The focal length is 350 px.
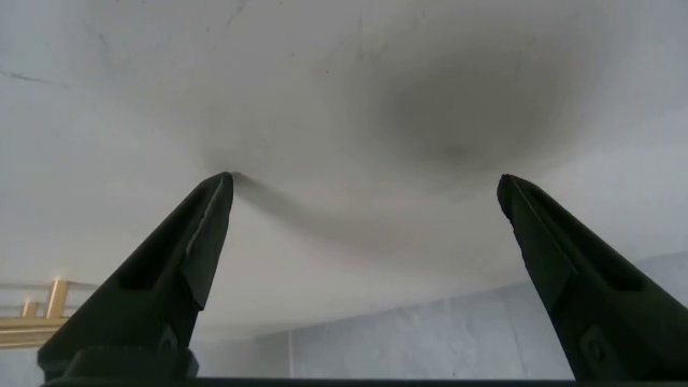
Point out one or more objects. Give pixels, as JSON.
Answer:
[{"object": "gold handle", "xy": [31, 306]}]

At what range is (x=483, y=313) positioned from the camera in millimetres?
578

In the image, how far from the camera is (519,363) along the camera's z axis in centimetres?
52.6

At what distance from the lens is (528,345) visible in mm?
524

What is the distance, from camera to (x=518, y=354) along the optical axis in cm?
53.0

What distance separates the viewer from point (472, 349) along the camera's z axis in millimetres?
578
